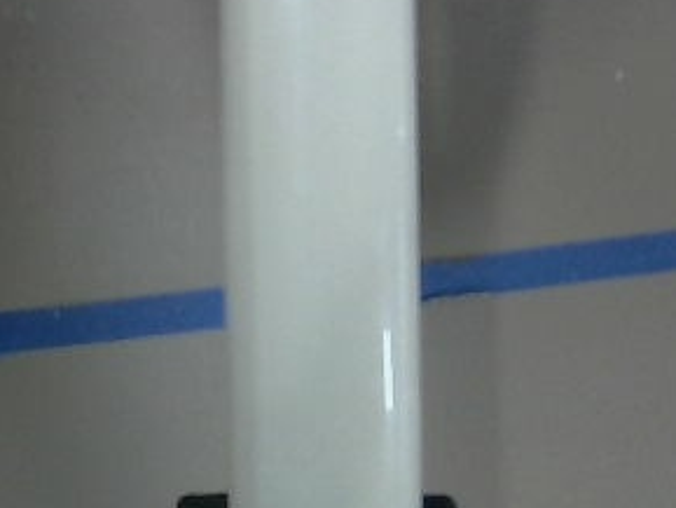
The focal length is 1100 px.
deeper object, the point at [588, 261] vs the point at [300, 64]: the point at [588, 261]
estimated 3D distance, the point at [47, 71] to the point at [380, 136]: 10.1 centimetres
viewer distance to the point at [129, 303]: 23.3 centimetres
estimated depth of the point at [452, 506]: 14.9 centimetres
